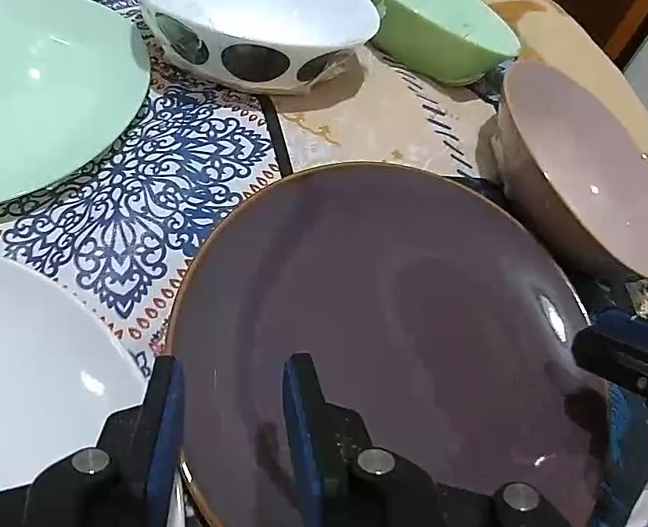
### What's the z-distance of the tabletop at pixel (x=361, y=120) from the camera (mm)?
Around 254 mm.

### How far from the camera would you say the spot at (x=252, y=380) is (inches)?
The depth is 6.1 in.

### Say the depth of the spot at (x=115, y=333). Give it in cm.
Estimated at 16.9 cm.

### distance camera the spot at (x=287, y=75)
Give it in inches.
That's 9.1 in.

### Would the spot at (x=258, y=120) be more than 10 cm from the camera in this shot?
yep

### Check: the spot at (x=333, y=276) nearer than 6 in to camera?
nope

